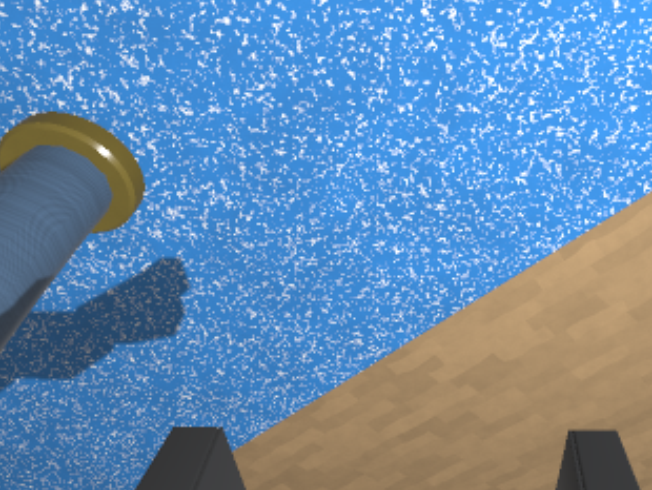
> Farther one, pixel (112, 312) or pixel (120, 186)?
Pixel (112, 312).
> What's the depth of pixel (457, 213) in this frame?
442 mm.
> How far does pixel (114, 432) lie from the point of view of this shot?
694 mm.
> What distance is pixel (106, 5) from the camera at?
403 mm.
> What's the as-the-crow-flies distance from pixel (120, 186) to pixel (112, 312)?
160 mm.
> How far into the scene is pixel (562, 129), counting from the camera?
384 mm.
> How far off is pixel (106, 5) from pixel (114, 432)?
470 mm.
